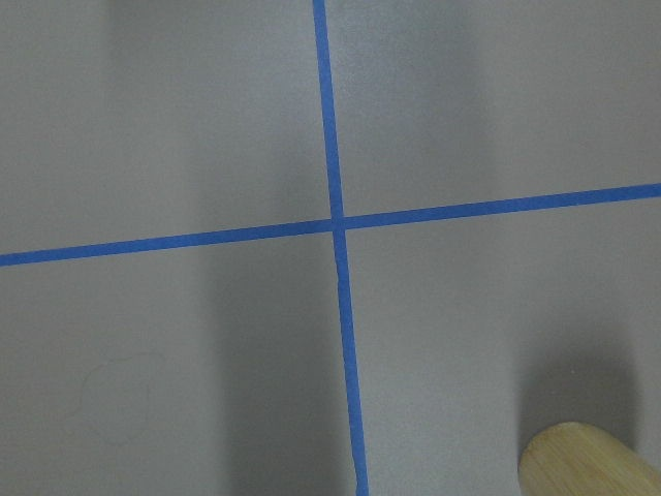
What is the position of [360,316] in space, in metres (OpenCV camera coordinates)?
(0.023, 0.055, 0.373)

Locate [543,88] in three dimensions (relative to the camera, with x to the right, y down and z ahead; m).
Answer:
(0.162, -0.121, 0.365)

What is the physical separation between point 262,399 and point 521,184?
0.856 feet

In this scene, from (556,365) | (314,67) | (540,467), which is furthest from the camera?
(314,67)

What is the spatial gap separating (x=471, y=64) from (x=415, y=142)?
0.243 ft

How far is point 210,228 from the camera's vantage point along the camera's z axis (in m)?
0.39

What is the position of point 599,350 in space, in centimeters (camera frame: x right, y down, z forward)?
(19.7, 7.7, 35.1)

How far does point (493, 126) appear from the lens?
0.37 metres

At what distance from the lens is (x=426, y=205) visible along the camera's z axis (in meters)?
0.37

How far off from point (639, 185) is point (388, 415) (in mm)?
255

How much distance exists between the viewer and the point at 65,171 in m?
0.41

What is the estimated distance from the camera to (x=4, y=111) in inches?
16.48

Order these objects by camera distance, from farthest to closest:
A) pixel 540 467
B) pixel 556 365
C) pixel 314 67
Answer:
1. pixel 314 67
2. pixel 556 365
3. pixel 540 467

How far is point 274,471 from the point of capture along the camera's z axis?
14.71 inches

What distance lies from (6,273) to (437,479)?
1.288 feet

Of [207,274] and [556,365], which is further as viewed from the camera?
[207,274]

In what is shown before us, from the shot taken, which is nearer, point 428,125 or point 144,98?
point 428,125

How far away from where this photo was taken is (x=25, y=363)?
0.40m

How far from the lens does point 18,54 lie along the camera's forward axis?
1.378ft

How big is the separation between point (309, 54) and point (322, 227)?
142 mm

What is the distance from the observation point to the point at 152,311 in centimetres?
39.3

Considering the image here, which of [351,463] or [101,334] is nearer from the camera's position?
[351,463]

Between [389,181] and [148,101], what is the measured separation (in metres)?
0.21
